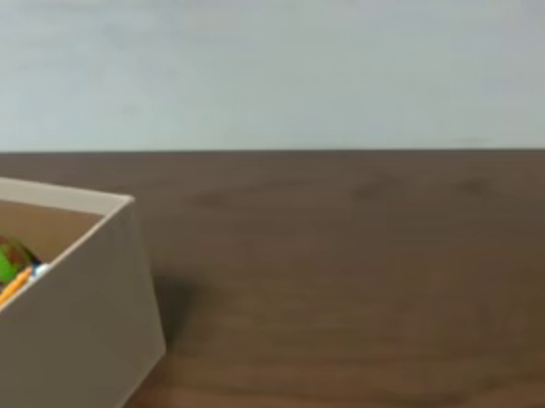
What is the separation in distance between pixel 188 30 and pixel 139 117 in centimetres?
10.1

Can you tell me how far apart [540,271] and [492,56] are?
23.4 cm

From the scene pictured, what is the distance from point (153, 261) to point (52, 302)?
0.189 m

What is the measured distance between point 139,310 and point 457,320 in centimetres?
18.8

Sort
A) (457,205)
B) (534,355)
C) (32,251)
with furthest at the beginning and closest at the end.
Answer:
(457,205)
(32,251)
(534,355)

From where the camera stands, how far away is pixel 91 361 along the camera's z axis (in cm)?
31.7

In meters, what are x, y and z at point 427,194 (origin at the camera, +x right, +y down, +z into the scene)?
(0.131, -0.008, 0.531)

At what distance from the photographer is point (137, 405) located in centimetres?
34.4

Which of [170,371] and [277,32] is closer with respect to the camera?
[170,371]

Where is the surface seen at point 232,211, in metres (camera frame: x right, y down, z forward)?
(-0.032, 0.007, 0.528)

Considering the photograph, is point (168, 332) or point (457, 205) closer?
point (168, 332)

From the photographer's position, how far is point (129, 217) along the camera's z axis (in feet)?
1.083

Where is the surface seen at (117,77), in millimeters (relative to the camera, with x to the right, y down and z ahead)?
(-145, -118, 622)

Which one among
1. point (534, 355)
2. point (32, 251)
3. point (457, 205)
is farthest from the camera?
point (457, 205)

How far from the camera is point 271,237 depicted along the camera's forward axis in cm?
48.8

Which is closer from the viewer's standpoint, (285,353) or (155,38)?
(285,353)

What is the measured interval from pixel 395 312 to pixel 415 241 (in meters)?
0.087

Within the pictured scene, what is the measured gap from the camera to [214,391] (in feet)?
1.140

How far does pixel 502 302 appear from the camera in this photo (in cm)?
39.4

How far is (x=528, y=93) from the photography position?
580 millimetres

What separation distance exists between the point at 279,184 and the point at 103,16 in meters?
0.221

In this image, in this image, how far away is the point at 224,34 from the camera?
0.591 metres

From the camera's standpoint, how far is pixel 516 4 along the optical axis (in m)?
0.547
